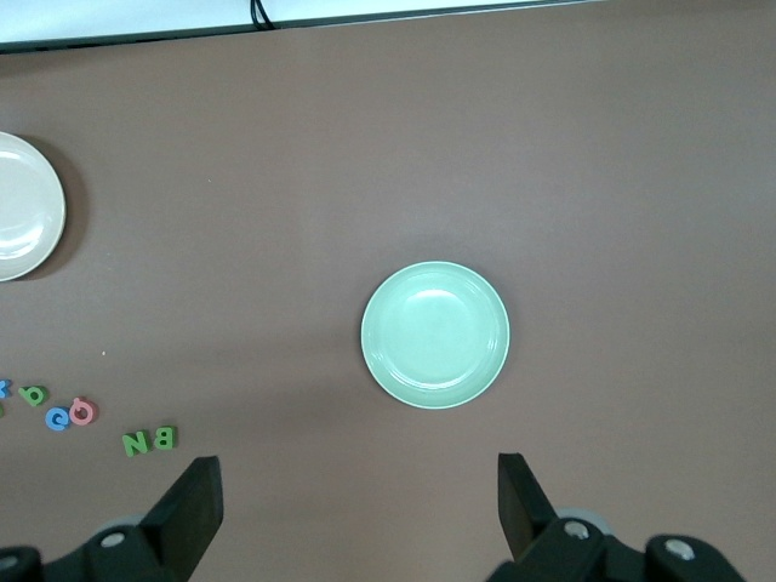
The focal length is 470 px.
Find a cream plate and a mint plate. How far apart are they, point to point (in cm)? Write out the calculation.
Cream plate: at (24, 205), depth ≈ 62.7 cm
Mint plate: at (435, 335), depth ≈ 64.4 cm
Difference across the image ≈ 58.2 cm
Depth difference = 64.4 − 62.7 = 1.7 cm
Total distance = √(difference across the image² + depth difference²) = √(58.2² + 1.7²) = 58.2 cm
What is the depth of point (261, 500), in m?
0.655
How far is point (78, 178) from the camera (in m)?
0.637
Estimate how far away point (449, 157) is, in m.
0.640
